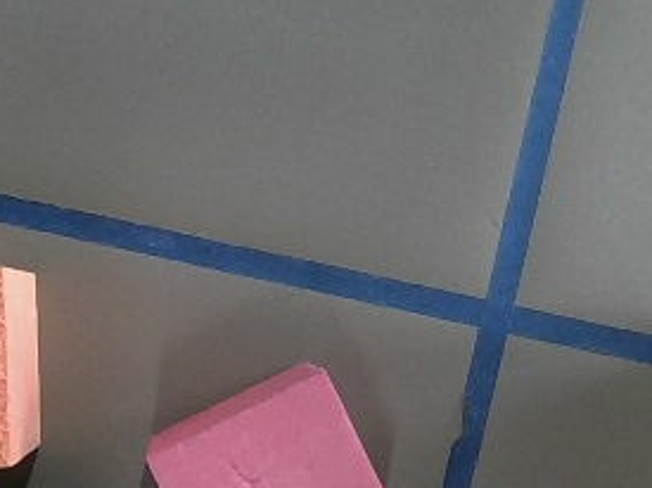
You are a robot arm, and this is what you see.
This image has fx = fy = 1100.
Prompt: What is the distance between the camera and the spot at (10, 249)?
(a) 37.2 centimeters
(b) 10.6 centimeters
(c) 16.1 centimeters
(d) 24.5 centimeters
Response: (a)

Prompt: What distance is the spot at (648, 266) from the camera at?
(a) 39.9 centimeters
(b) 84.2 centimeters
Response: (a)

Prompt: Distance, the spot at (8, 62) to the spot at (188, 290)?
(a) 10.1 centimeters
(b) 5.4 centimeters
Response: (a)

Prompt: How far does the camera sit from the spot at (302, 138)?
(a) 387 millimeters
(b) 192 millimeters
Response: (a)

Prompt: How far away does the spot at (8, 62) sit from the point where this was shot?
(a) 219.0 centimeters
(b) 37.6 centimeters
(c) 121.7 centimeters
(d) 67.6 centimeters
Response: (b)

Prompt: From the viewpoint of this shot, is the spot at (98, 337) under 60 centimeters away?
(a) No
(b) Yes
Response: (b)

